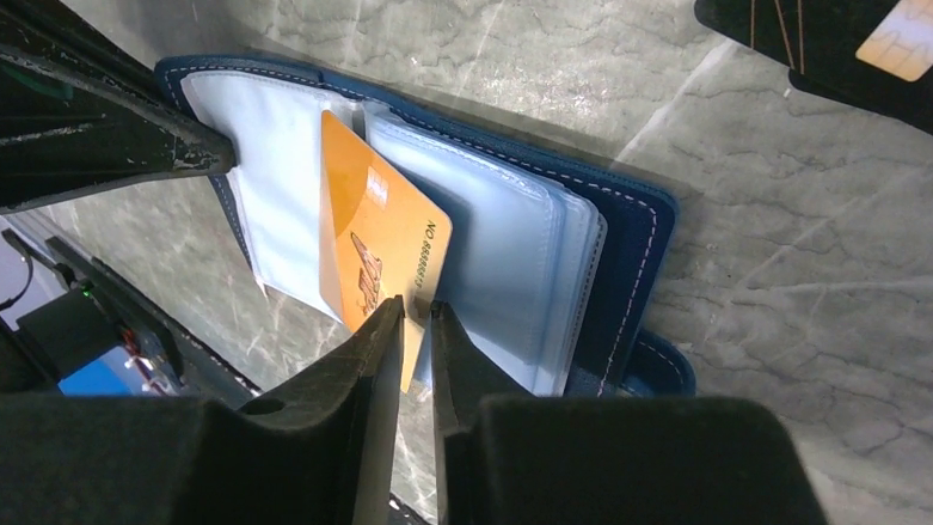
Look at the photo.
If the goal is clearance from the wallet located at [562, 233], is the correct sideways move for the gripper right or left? left
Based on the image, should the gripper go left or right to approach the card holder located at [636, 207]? right
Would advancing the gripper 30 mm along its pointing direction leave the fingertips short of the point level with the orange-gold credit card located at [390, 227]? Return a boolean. false
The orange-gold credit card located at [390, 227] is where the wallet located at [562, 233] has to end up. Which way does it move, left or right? left
